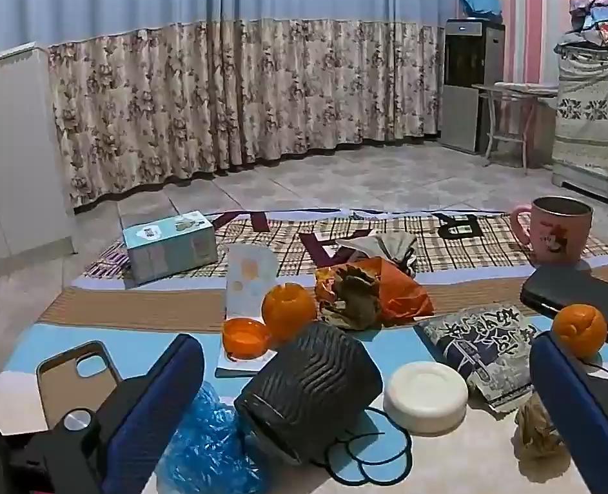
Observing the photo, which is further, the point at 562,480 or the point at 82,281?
the point at 82,281

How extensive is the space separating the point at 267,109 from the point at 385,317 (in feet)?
7.717

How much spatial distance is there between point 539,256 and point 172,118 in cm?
221.5

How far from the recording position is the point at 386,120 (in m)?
2.889

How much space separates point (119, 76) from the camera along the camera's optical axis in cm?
194.1

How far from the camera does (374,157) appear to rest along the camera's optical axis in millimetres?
2704

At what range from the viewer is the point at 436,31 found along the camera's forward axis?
2.718 m

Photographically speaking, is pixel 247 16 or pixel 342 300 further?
pixel 247 16

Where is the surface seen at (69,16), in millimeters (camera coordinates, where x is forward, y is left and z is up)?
(1648, 1359, 1216)

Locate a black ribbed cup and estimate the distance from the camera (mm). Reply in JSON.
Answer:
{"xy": [310, 396], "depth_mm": 215}

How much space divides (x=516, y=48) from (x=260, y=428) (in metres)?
3.135

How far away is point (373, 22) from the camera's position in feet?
8.260

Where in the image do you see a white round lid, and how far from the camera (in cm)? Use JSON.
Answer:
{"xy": [425, 396], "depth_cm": 25.3}

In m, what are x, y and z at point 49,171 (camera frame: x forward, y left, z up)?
(1.478, 1.140, 0.308)

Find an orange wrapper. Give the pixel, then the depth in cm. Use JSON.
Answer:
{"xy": [371, 296], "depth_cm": 34.1}

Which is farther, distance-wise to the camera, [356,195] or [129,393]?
[356,195]

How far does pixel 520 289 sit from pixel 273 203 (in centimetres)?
170.4

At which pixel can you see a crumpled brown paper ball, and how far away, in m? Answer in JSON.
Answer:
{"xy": [538, 434], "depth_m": 0.193}

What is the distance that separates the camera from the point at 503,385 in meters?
0.255

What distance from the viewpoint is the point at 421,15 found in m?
2.624

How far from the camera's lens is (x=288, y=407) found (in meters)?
0.208

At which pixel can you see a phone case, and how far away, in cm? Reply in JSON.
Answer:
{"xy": [74, 376], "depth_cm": 29.8}

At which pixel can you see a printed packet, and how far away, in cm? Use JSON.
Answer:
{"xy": [484, 344], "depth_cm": 29.6}
